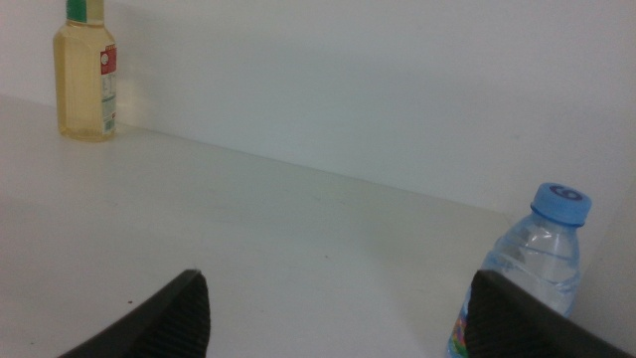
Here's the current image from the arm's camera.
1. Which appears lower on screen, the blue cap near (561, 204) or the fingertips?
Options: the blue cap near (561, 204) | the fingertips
the fingertips
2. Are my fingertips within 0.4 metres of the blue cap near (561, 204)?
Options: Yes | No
Yes
